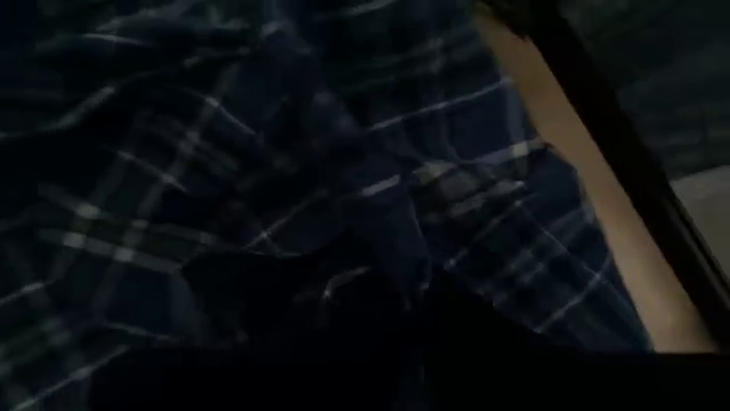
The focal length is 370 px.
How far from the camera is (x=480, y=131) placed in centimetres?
17.8

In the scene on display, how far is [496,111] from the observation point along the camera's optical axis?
0.181 meters

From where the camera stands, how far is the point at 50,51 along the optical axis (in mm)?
153

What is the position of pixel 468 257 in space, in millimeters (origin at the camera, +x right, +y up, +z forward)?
(44, -23, 164)

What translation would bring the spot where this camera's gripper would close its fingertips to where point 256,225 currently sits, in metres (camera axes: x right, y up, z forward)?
(-0.061, 0.010, 0.056)

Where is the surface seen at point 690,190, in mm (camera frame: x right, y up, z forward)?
(245, 12, 279)

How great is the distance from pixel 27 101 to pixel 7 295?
3.05 inches

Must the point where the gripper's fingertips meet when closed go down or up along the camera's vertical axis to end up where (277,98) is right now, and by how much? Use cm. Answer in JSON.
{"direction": "up", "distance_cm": 6.7}

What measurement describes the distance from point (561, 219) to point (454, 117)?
69 mm

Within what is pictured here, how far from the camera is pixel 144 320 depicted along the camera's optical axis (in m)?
0.151

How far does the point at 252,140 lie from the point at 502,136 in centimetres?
11.7

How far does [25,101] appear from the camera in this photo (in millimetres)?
150

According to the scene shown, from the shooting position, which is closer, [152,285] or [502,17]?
[152,285]

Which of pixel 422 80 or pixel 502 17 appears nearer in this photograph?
pixel 422 80

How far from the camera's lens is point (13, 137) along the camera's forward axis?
147mm

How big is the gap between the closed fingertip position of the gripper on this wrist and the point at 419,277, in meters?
0.020

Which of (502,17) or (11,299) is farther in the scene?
(502,17)

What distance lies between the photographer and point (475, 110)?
18.1 cm

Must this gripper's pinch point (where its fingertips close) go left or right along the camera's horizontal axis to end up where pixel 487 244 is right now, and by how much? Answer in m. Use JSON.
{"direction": "right", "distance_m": 0.042}

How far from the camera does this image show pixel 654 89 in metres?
0.271

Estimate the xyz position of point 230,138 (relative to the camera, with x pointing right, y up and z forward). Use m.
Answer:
(-0.062, 0.030, 0.165)

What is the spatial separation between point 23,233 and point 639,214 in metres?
0.376

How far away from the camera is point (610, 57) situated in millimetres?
289

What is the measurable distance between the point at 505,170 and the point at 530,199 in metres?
0.017

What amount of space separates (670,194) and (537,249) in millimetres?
198
